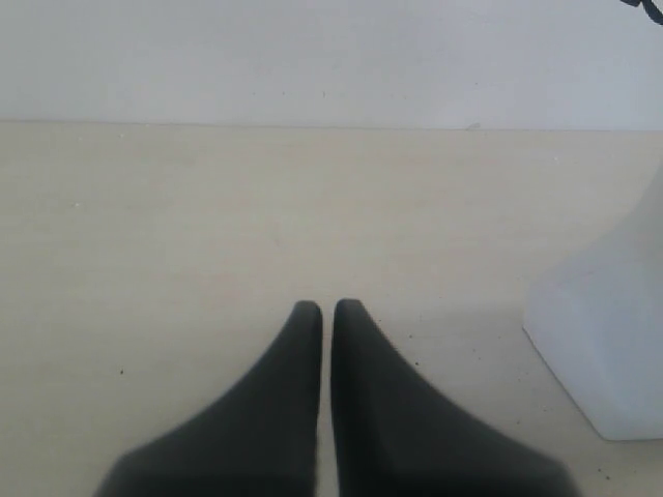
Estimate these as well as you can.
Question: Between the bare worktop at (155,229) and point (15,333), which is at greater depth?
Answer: the bare worktop at (155,229)

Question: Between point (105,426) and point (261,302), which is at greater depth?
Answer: point (261,302)

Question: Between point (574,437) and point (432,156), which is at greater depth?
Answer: point (432,156)

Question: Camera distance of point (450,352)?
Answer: 375 mm

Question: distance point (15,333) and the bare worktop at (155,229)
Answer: 147 mm

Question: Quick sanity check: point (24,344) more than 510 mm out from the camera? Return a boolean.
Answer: false

